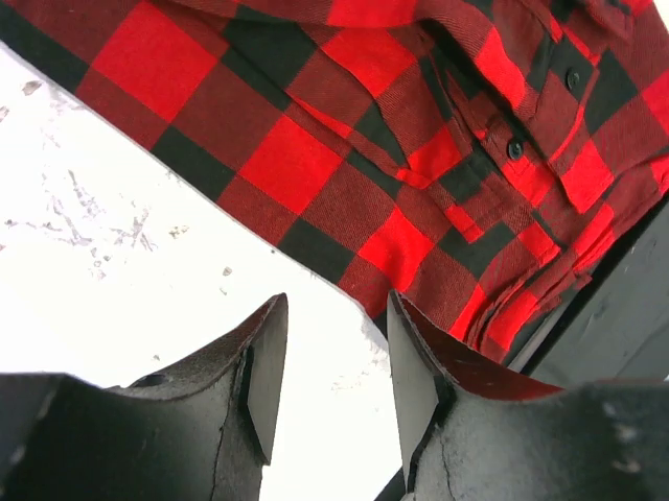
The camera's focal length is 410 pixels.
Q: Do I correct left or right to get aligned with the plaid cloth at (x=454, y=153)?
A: Right.
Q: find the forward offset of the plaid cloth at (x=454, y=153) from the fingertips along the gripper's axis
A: Roughly 11.0 cm.
